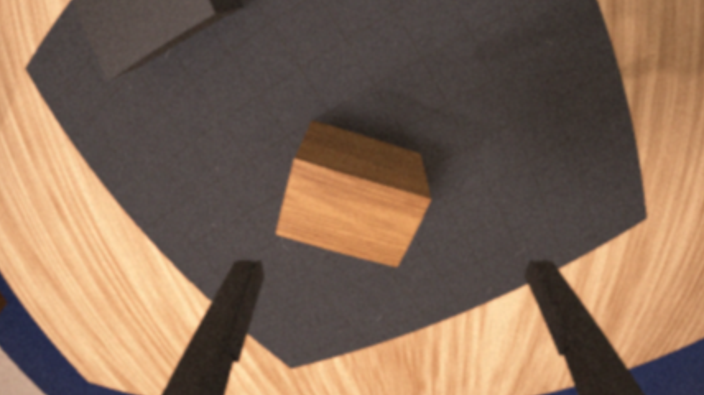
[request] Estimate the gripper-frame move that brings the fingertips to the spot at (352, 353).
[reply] 1.0 inches to the left / 7.9 inches down / 4.3 inches forward
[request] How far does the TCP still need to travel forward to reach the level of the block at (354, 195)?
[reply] About 2.4 inches
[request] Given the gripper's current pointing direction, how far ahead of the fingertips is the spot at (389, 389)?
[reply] About 4.3 inches
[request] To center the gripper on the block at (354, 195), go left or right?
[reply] Left
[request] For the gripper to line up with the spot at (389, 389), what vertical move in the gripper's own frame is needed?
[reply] 10.6 inches down
